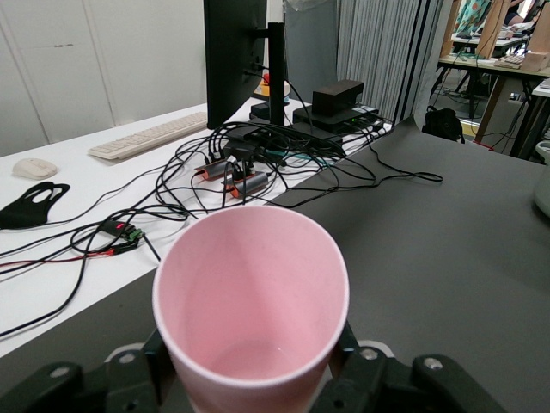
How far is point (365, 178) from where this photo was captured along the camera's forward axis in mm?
834

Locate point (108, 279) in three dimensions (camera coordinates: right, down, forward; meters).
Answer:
(-0.279, 0.114, 0.546)

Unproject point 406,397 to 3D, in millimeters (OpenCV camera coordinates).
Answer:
(40, 58, 101)

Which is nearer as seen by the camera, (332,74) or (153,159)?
(153,159)

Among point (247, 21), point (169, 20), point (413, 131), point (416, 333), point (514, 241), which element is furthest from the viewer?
point (169, 20)

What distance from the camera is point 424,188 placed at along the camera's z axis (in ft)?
2.64

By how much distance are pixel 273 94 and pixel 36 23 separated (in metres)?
1.56

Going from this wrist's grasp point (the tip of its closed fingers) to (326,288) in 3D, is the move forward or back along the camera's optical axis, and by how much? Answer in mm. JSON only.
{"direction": "back", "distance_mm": 30}

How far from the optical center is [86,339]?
44.6cm

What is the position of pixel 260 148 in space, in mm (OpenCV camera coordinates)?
(-45, -166, 894)

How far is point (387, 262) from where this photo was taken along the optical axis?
0.58m

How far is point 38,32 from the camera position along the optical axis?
168.1 cm

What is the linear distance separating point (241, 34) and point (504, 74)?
213.7 centimetres

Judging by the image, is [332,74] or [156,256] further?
[332,74]

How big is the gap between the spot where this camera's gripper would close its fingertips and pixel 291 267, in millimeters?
43

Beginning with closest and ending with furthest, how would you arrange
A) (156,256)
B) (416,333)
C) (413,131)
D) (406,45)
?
(416,333) < (156,256) < (406,45) < (413,131)

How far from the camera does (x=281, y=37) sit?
831 mm

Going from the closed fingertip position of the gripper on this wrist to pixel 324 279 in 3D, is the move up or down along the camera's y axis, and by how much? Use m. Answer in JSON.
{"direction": "up", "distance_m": 0.034}

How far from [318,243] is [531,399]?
0.43 m

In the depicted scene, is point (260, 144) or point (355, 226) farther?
point (260, 144)

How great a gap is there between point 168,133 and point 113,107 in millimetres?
1363

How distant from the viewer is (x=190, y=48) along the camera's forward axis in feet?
7.77

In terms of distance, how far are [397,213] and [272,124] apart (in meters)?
0.39

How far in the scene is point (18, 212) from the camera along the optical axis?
0.69 m

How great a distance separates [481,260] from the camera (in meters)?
0.59

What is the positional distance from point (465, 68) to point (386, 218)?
2.15 m

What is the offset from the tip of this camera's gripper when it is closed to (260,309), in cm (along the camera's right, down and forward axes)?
(0.2, -1.2, 0.6)
